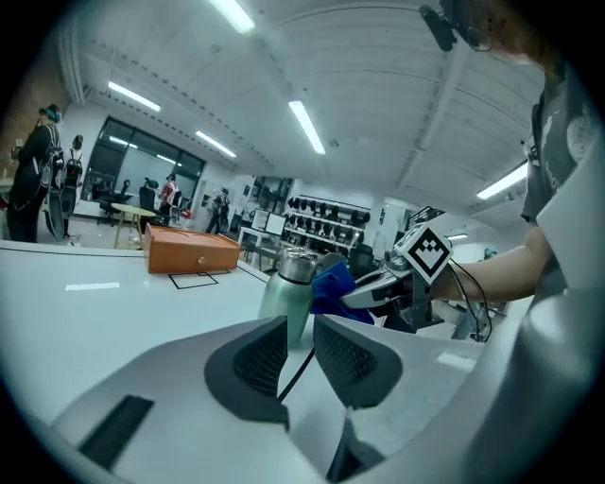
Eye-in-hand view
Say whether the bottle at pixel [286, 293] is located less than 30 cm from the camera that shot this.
yes

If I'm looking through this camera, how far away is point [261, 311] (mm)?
approx. 198 mm

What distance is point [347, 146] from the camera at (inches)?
approx. 94.7 in

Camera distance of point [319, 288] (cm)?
approx. 23.5 cm

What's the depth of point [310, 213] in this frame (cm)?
approx. 338.1 cm

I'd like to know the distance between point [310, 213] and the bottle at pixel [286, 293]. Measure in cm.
approx. 330.9 cm

